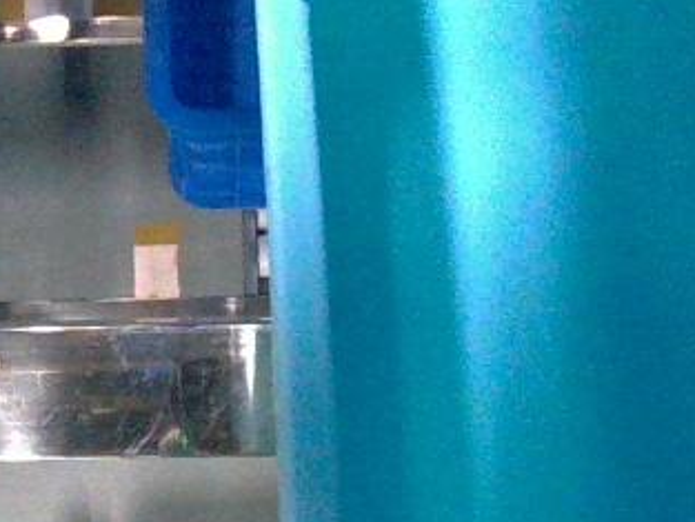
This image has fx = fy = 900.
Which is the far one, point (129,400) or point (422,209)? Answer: point (129,400)
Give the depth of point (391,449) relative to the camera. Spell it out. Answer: sixteen centimetres
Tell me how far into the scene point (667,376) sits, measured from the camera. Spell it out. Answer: seventeen centimetres
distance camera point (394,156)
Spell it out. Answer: seventeen centimetres
